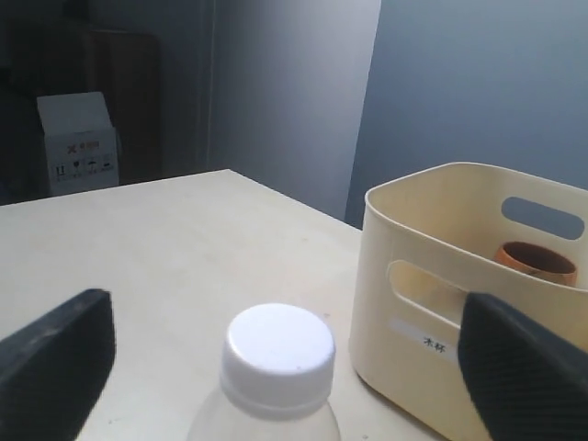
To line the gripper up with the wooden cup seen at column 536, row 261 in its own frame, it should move 23.6 cm to the right and 13.4 cm down.
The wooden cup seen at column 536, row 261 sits 39.3 cm from the gripper's fingertips.
